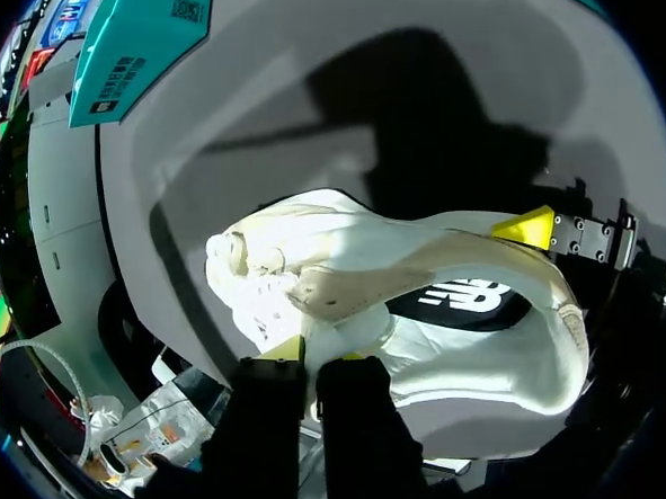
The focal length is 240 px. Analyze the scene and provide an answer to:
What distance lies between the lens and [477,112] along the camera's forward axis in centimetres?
12.1

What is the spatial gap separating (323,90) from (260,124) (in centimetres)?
6.9

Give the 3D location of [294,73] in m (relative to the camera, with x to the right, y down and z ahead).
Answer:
(-0.031, -0.151, 0.162)

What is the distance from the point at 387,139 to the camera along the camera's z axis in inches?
6.14

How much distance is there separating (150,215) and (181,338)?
0.29 metres

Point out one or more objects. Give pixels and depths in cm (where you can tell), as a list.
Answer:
- black insole [464,301]: 13.0 cm
- tongue [333,336]

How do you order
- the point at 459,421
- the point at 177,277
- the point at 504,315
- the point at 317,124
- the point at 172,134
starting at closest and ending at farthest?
the point at 504,315, the point at 317,124, the point at 459,421, the point at 172,134, the point at 177,277

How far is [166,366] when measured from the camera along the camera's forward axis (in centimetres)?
121.0

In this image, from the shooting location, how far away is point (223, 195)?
0.784ft

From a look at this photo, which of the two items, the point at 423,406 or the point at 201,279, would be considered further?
the point at 201,279

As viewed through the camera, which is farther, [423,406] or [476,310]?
[423,406]

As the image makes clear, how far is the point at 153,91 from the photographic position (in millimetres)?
242

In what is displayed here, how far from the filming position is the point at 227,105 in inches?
7.83

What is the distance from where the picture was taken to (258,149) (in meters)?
0.20

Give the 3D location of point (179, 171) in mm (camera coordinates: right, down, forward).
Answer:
(-206, -106, 262)

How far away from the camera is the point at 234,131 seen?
0.674 feet

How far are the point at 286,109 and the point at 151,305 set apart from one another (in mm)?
600
